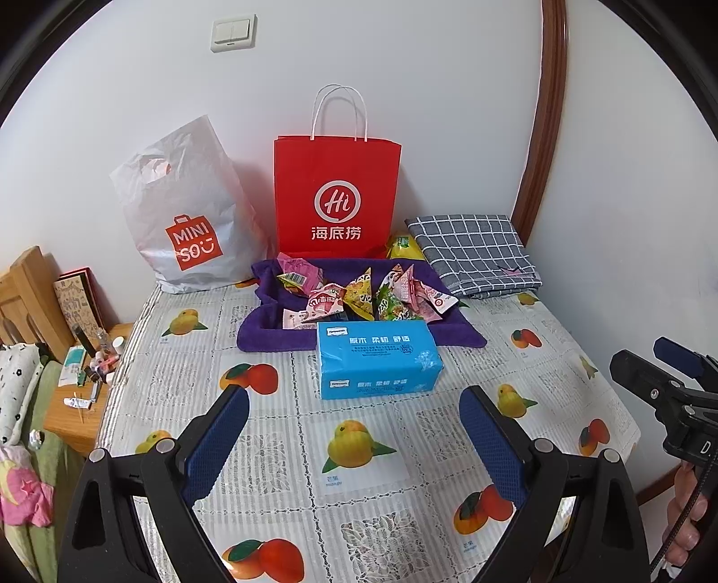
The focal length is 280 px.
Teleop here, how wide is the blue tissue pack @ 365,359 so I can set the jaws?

9.9 centimeters.

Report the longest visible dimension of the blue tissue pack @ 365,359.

15.2 centimeters.

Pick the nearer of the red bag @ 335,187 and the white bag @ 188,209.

The white bag.

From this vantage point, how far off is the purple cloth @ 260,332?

37.4 centimeters.

